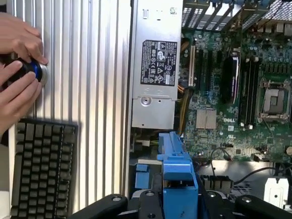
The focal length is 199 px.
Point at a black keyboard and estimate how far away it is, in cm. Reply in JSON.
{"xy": [43, 172], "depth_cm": 43.2}
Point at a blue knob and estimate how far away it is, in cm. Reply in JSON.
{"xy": [34, 71], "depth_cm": 41.6}
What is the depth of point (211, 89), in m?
0.447
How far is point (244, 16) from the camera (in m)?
0.355
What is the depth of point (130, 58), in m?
0.288
